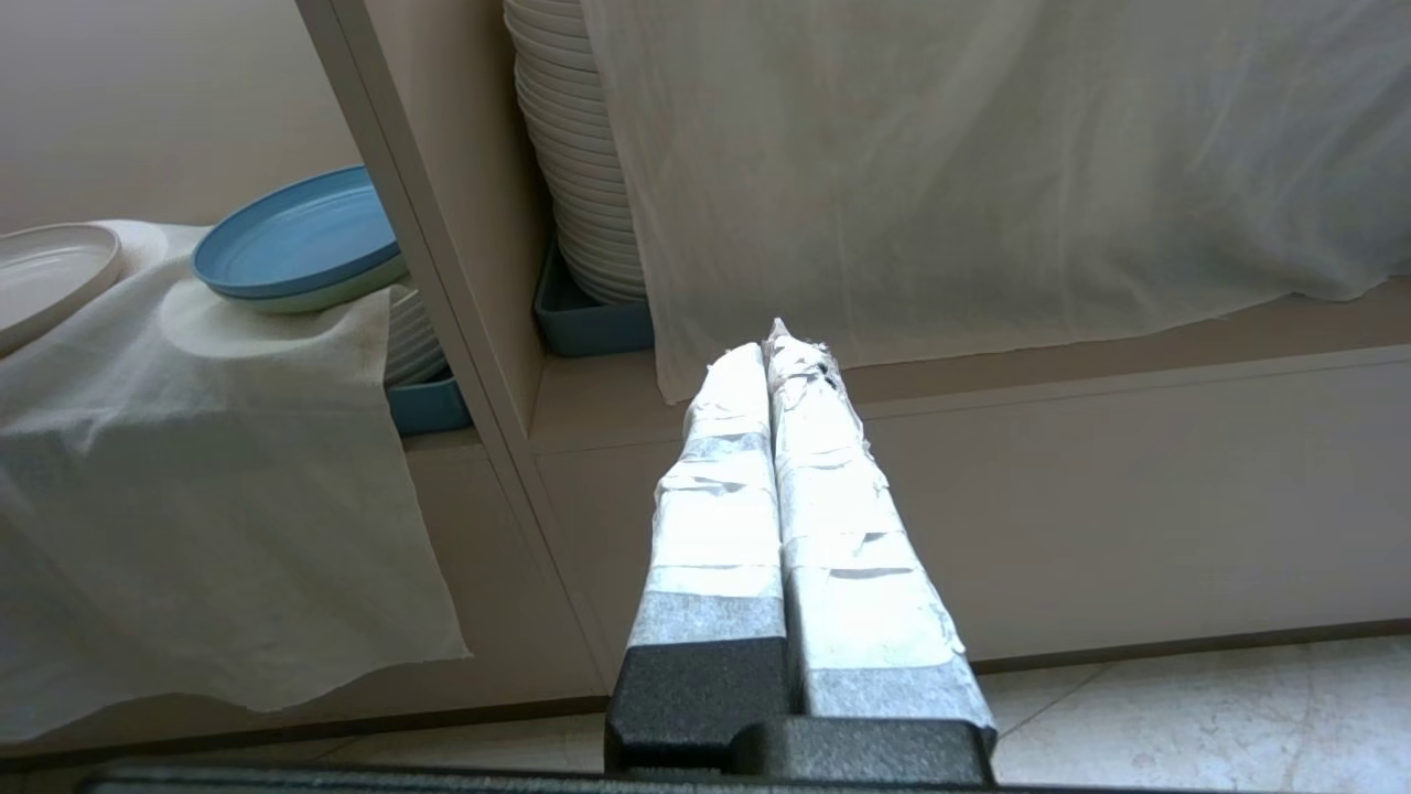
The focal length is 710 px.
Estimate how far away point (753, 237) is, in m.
0.475
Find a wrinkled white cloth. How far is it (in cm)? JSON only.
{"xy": [223, 575], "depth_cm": 52.0}
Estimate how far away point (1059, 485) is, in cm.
53.0
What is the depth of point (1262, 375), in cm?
47.5
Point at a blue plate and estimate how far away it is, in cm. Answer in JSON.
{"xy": [311, 235], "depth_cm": 56.7}
